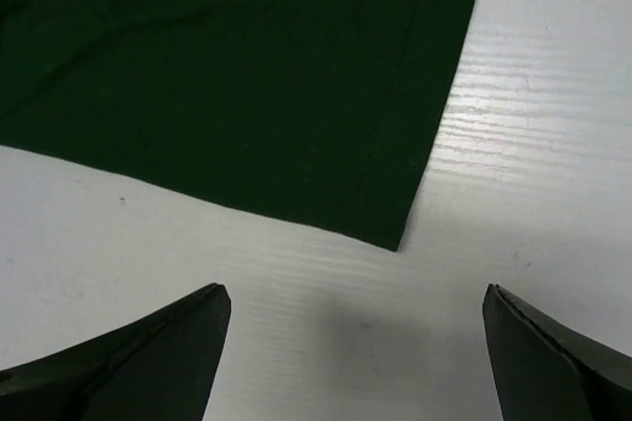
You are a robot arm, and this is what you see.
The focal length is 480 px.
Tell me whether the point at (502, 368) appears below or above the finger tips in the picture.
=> below
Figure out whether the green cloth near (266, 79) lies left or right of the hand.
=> left
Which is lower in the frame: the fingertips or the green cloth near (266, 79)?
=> the fingertips
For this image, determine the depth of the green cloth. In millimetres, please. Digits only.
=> 206
